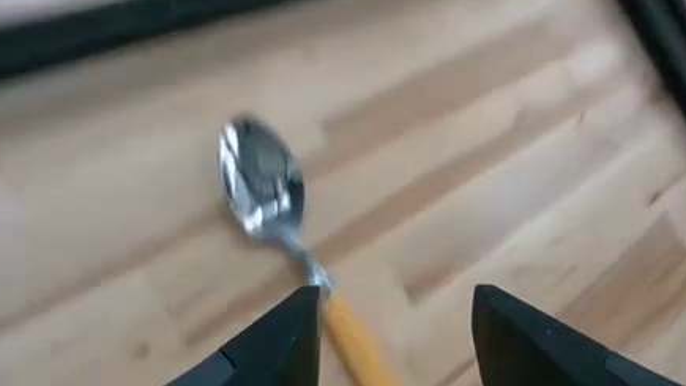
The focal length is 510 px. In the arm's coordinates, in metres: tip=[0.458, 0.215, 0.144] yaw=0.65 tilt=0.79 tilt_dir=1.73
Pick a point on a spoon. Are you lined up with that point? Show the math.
Spoon: pixel (306, 274)
Spot straight below the gripper: (241, 357)
Gap right in the picture ≈ 0.030 m
Gap up in the picture ≈ 0.043 m
Picture right, in the arm's axes = (cos(yaw), sin(yaw)) = (cos(0.65), sin(0.65)) = (0.796, 0.605)
Picture up, in the arm's axes = (-sin(yaw), cos(yaw)) = (-0.605, 0.796)
Move = gap right * picture right + gap up * picture up = 0.030 * (0.796, 0.605) + 0.043 * (-0.605, 0.796) = (-0.002, 0.052) m
Goal = tip + move = (0.458, 0.215) + (-0.002, 0.052) = (0.456, 0.267) m
Length of the move = sqrt((-0.002)^2 + 0.052^2) = 0.052 m
Lined up (within 0.02 m)? 0.052 >= 0.02, so no
